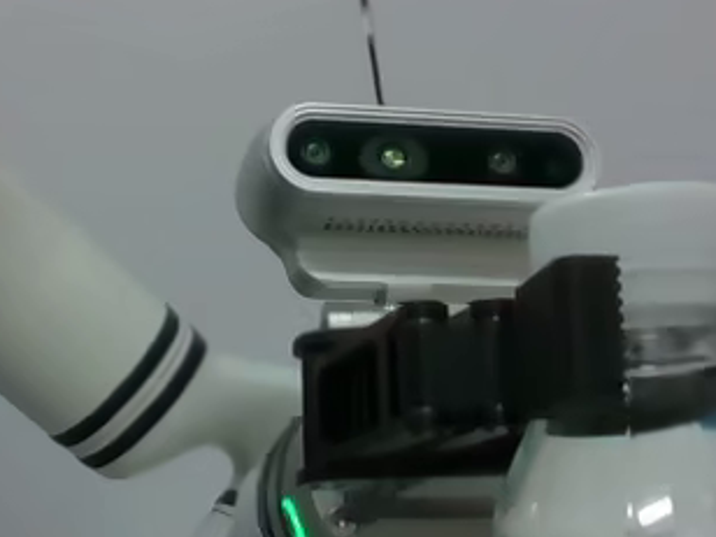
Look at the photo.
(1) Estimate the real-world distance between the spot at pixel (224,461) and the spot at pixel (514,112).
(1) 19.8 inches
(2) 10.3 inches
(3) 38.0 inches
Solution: 2
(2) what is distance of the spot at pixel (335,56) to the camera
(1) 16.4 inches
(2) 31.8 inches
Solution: 2
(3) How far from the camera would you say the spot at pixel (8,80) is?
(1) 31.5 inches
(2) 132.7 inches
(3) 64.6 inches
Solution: 1
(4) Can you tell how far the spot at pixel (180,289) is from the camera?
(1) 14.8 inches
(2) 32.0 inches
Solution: 2
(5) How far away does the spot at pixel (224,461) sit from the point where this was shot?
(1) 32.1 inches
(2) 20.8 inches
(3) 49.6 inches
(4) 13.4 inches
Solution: 1
